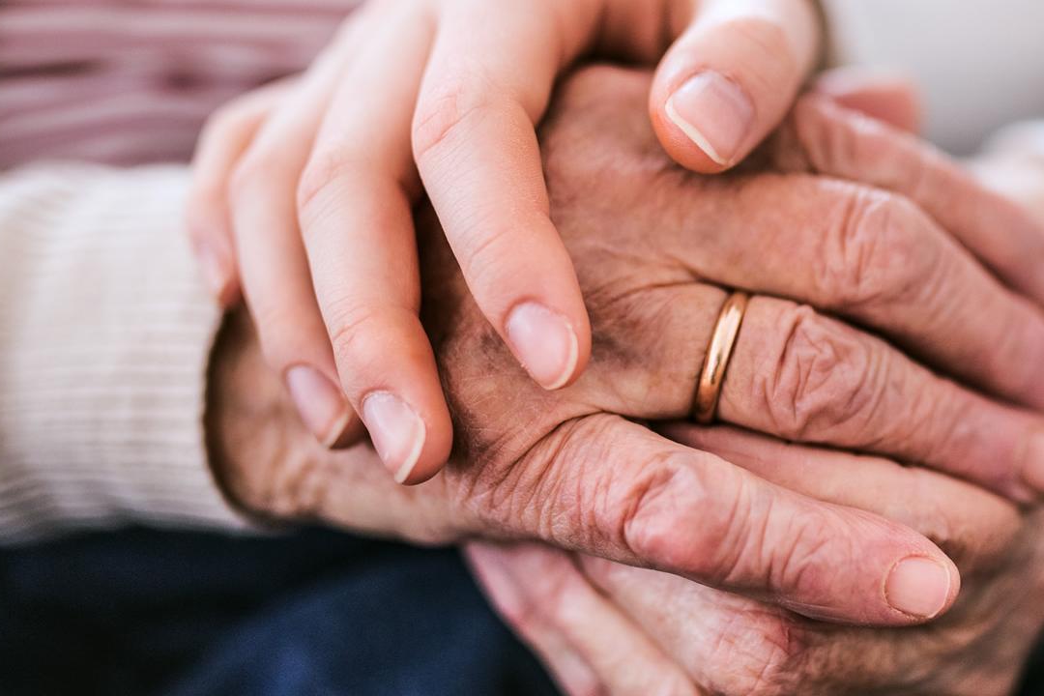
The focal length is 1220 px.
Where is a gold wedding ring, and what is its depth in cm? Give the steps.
Pixel: (718, 357)
Edges: (699, 421), (740, 290)
Apparent size = sqrt((740 - 699)^2 + (421 - 290)^2) = 137 px
Physical size ≈ 2.1 cm
Distance = focal length * physical size / apparent size = 1220 * 2.1 / 137 = 18.7 cm
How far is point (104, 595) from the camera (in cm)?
21.7
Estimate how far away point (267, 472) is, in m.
0.210
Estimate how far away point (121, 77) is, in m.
0.270
